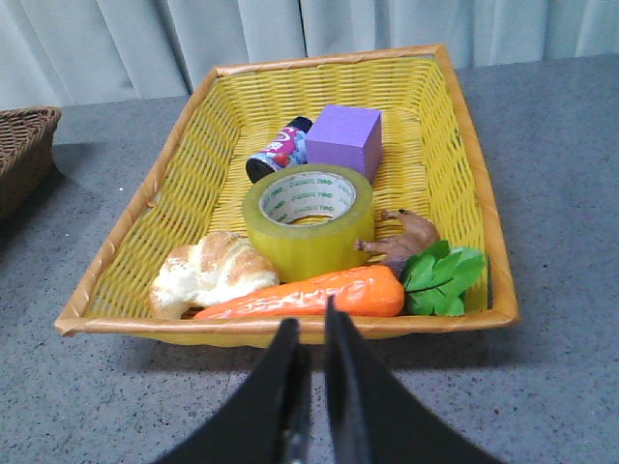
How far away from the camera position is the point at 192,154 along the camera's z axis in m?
0.500

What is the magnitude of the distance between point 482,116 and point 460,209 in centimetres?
24.9

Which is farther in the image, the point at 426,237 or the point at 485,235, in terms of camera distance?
the point at 426,237

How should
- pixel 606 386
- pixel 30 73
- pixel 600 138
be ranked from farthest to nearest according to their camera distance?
pixel 30 73 → pixel 600 138 → pixel 606 386

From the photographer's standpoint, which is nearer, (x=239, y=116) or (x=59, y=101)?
(x=239, y=116)

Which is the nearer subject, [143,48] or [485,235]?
[485,235]

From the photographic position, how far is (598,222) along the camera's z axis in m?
0.410

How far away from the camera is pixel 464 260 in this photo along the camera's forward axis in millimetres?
292

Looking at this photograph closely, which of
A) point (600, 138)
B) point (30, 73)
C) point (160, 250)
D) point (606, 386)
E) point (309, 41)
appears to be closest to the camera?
point (606, 386)

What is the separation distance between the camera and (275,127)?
593 mm

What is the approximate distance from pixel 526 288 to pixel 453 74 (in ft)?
0.808

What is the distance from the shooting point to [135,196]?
0.424 meters

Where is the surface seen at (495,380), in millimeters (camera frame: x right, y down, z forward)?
(122, 103, 309)

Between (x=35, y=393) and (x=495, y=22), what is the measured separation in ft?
2.179

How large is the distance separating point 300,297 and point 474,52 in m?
0.526

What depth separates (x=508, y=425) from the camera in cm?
28.6

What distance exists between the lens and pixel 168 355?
359 mm

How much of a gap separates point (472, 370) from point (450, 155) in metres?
0.191

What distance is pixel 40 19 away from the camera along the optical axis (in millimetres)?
692

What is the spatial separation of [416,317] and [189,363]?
17.3cm

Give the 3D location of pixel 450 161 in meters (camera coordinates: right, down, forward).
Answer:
(0.127, -0.052, 0.421)

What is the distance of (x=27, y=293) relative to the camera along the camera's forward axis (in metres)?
0.436

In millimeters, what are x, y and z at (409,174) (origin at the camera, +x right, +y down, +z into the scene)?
(104, -47, 483)
